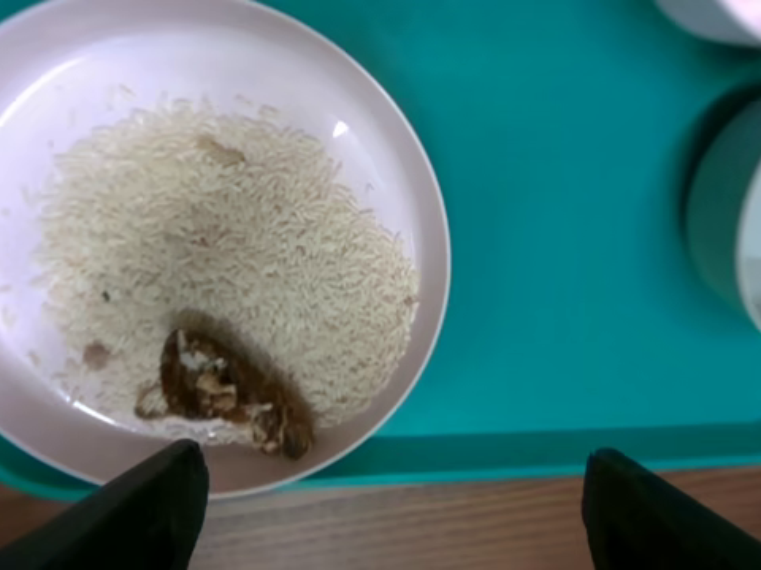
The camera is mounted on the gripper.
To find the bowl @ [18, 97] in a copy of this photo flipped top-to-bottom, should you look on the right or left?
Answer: left
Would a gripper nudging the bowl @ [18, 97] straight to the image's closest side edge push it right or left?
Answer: left
